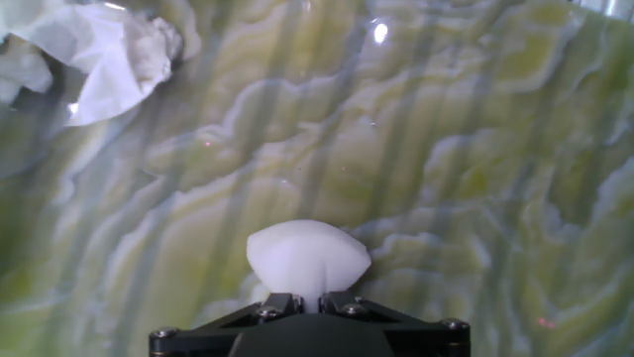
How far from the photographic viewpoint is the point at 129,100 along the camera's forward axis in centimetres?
23.7

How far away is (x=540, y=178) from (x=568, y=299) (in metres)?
0.07

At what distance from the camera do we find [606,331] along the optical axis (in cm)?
27.2

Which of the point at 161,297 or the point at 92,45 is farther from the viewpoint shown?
the point at 161,297

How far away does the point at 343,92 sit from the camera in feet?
0.87

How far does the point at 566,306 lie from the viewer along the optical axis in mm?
271

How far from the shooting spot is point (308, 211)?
10.44 inches

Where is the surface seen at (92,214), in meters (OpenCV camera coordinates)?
(-0.132, 0.023, 0.261)

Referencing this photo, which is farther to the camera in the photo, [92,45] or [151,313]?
[151,313]

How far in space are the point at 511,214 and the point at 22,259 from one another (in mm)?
288

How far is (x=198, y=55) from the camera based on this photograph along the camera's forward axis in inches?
10.31

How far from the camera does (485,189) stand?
10.56 inches

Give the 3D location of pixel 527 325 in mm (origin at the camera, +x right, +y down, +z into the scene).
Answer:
(125, 91, 270)

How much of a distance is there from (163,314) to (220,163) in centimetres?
9.4

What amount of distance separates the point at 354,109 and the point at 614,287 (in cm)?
19.1

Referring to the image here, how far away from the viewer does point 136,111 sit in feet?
0.86

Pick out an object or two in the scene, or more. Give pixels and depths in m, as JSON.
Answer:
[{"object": "crumpled white scrap", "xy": [104, 59], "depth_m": 0.236}, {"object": "sponge", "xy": [309, 260], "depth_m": 0.185}]
